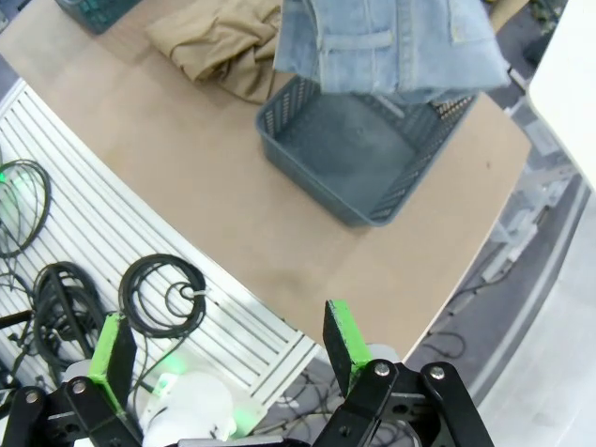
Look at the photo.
Query: Please estimate how far the bottoms at (391, 40) lies from point (540, 269). In centimetres, please. Round it. Tell me briefly.
Result: Roughly 184 centimetres.
Query: Point (557, 279) and point (104, 79): distance (centimetres)? Round it. Answer in a sentence.
Result: It's about 203 centimetres.
Query: how far apart point (57, 377) and point (147, 56)
In centimetres, please. Round it. Tell me briefly.
Result: Around 74 centimetres, point to point.
Query: Give me the depth of the bottoms at (391, 40). In centimetres, please. Round it. Tell me briefly.
Result: About 24 centimetres from the camera.
Query: Seen from the camera, which is farther off, point (557, 279) or point (101, 114)? Answer in a sentence.
Result: Point (557, 279) is further away.
